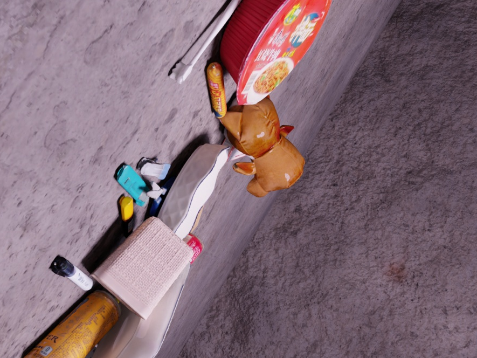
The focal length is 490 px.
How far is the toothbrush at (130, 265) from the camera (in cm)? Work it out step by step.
Edge pixels: (141, 224), (137, 311)
Real size across the view: about 14.6 cm
Size in pixels = sqrt((141 - 137)^2 + (311 - 224)^2) = 87 px
Distance from the camera = focal length * real size / size in pixels = 490 * 14.6 / 87 = 82.2 cm
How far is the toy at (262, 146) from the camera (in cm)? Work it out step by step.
Edge pixels: (233, 105), (263, 196)
Real size across the view: about 16.8 cm
Size in pixels = sqrt((263 - 233)^2 + (196 - 105)^2) = 96 px
Distance from the camera = focal length * real size / size in pixels = 490 * 16.8 / 96 = 85.8 cm
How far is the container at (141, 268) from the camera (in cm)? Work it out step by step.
Edge pixels: (175, 234), (117, 298)
Real size across the view: about 11.8 cm
Size in pixels = sqrt((175 - 117)^2 + (298 - 234)^2) = 86 px
Distance from the camera = focal length * real size / size in pixels = 490 * 11.8 / 86 = 67.2 cm
